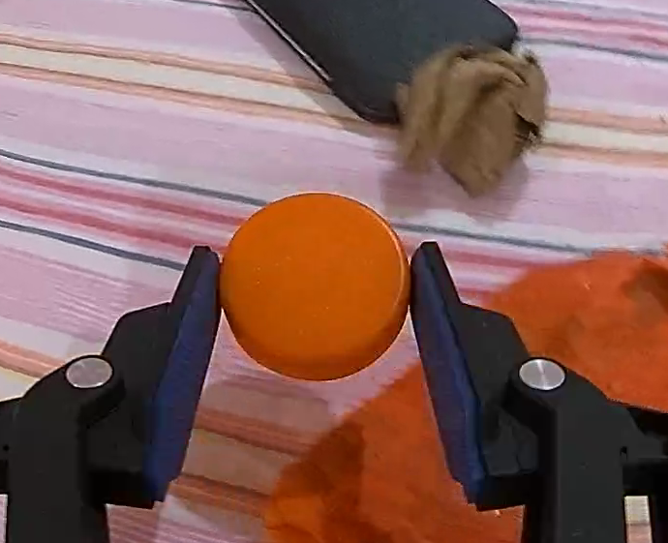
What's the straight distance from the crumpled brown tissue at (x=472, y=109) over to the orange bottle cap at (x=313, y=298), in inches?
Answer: 3.6
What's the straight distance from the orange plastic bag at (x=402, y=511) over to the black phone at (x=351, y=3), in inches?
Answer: 7.5
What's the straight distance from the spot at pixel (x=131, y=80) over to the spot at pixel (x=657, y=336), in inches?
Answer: 8.1
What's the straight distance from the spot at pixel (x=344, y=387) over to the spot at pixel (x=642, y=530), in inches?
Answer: 3.4
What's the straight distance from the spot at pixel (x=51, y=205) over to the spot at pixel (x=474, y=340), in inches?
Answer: 5.9
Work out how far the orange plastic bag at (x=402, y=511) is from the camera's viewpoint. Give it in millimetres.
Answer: 136
